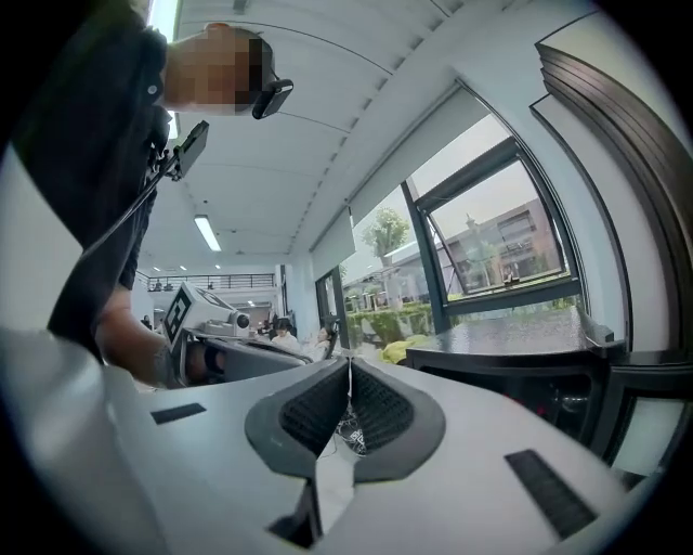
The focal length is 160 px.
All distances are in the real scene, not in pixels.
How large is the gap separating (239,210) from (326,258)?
5.186ft

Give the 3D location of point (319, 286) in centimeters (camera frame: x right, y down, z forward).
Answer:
(-58.7, 18.1, 319.0)

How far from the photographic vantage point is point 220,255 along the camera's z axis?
308.4cm

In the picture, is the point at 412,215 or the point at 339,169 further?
the point at 339,169

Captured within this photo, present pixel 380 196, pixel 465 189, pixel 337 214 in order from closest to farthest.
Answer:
1. pixel 465 189
2. pixel 380 196
3. pixel 337 214

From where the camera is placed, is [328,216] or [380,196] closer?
[380,196]

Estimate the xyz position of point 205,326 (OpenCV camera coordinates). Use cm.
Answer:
(-18.8, 6.4, 16.7)

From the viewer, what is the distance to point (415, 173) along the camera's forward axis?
1216 mm

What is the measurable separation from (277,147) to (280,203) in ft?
3.125

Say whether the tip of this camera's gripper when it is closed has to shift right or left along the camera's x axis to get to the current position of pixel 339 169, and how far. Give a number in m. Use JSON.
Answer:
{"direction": "left", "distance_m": 0.111}

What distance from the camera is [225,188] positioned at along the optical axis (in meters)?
1.653

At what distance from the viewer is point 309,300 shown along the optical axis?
317.1 centimetres

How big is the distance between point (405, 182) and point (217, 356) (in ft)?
5.120

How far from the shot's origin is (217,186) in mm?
1584

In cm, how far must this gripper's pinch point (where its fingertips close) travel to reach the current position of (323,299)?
307.0

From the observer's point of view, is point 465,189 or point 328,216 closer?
point 465,189

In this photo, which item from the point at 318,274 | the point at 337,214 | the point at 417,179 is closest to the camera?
the point at 417,179

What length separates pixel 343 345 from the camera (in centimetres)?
238.8

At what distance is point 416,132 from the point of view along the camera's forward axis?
3.451ft

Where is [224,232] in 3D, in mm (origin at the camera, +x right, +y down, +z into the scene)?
(-2284, -824, 2511)

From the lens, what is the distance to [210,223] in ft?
5.885

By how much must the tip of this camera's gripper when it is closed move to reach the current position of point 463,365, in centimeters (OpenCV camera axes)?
(20.0, 9.6, 11.8)

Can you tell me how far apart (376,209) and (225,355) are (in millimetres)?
1792

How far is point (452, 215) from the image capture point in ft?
3.480

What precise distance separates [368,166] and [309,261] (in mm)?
2274

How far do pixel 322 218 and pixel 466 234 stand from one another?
6.481ft

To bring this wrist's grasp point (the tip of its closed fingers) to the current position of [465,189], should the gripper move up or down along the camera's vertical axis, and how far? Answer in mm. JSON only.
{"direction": "up", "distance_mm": 661}
